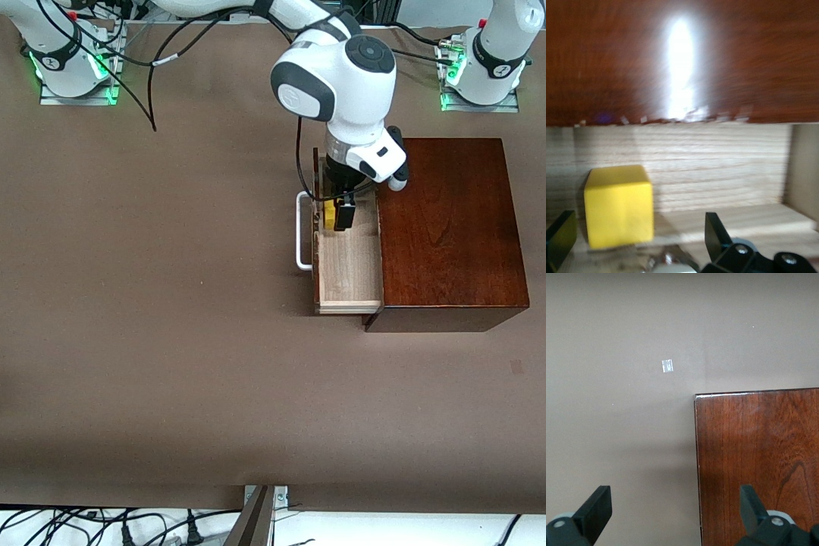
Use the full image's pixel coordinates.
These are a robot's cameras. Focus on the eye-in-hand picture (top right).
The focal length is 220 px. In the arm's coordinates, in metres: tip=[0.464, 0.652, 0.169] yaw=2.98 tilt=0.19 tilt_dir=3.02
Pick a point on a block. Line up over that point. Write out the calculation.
Block: pixel (619, 205)
Where the gripper would land: (641, 214)
Gap right in the picture ≈ -0.017 m
Gap up in the picture ≈ 0.009 m
Picture right, in the arm's axes = (cos(yaw), sin(yaw)) = (cos(2.98), sin(2.98)) = (-0.987, 0.161)
Picture up, in the arm's axes = (-sin(yaw), cos(yaw)) = (-0.161, -0.987)
Move = gap right × picture right + gap up × picture up = -0.017 × (-0.987, 0.161) + 0.009 × (-0.161, -0.987) = (0.015, -0.012) m
Goal = tip + move = (0.464, 0.652) + (0.015, -0.012) = (0.479, 0.640) m
Distance to move = √(0.015² + (-0.012)²) = 0.019 m
Lined up before moving (within 0.02 m)? 0.019 < 0.02, so yes
